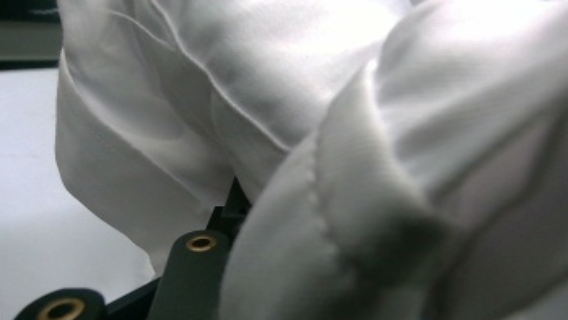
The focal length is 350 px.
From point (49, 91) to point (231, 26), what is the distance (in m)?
0.379

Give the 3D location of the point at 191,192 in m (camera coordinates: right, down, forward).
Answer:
(-0.030, 0.011, 0.113)

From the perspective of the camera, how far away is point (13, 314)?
6.95 inches

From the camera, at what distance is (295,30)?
0.085m

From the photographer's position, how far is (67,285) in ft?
0.645

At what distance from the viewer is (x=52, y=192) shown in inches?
10.02

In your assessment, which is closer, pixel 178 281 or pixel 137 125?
pixel 178 281

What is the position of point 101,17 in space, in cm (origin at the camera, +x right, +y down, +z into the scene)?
(-5.7, -4.5, 11.1)

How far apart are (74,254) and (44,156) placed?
11.5 centimetres

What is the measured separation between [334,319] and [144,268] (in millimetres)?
192

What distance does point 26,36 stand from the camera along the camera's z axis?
139.3 centimetres

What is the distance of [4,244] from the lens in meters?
0.210

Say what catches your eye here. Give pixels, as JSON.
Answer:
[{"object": "garment", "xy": [262, 57]}]

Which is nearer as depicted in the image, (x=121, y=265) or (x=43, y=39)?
(x=121, y=265)

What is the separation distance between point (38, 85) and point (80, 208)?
0.724 ft

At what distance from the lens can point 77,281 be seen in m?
0.199

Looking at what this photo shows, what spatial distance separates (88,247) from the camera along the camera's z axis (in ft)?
0.724

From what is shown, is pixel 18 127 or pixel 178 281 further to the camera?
pixel 18 127
